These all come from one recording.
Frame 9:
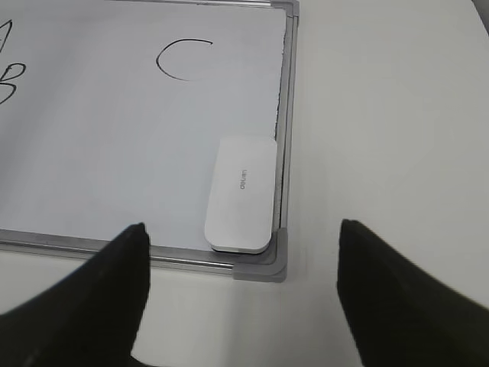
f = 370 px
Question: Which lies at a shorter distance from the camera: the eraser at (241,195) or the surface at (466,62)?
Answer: eraser at (241,195)

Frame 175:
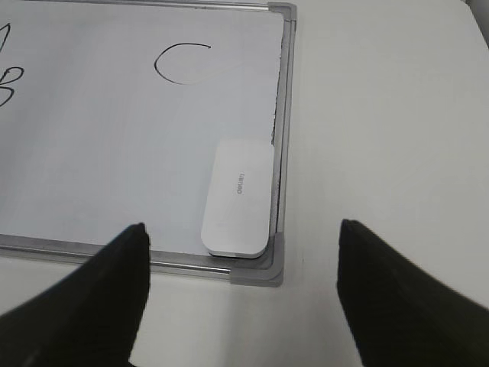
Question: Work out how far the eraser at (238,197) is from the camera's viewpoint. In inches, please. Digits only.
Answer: 13.9

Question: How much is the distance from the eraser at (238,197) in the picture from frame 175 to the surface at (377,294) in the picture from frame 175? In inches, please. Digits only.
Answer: 10.4

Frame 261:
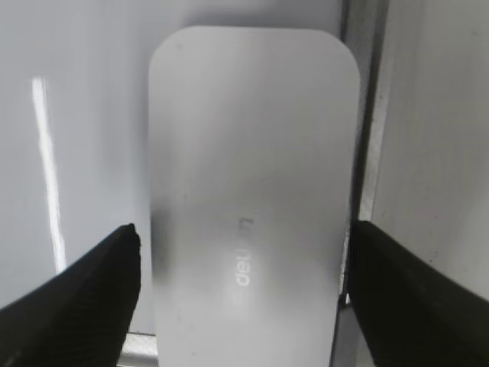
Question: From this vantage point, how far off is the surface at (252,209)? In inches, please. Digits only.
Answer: 4.8

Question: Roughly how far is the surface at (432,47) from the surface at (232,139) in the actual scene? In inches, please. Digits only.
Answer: 3.2

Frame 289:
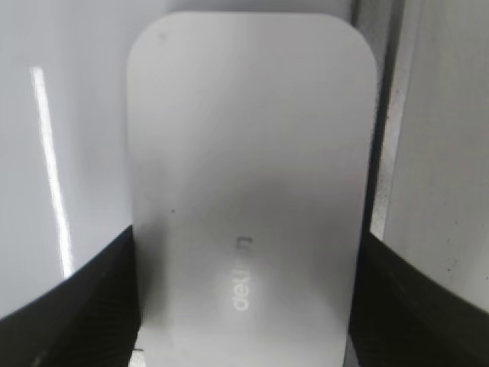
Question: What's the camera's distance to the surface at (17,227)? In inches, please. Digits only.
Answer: 6.0

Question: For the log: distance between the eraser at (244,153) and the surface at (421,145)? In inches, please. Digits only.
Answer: 2.8

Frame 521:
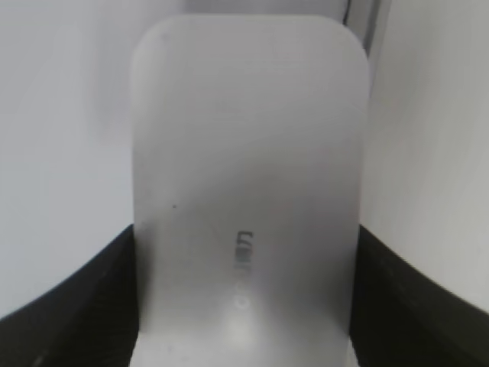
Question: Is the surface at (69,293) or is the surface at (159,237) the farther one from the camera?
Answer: surface at (159,237)

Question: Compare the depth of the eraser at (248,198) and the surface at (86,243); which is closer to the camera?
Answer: eraser at (248,198)

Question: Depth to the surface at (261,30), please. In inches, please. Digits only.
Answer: 3.7

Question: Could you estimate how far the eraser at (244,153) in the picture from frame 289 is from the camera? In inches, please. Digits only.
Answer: 3.7

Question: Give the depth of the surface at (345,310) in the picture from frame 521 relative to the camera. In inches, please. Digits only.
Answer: 4.3

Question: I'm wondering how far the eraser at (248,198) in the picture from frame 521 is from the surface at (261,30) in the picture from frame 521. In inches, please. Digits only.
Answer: 1.7

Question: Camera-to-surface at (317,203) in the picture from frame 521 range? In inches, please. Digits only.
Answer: 4.0

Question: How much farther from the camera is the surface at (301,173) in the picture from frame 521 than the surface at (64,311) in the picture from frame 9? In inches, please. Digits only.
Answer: 1.1

